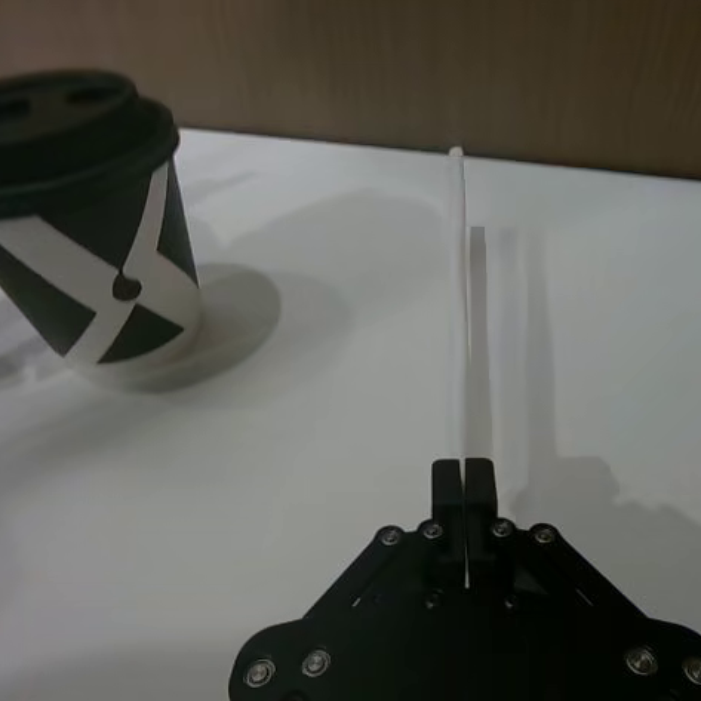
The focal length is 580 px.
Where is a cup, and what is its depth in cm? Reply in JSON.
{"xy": [62, 190], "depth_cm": 18.4}
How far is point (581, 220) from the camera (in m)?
0.338
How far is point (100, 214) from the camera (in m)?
0.195
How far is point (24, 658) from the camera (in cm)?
17.1
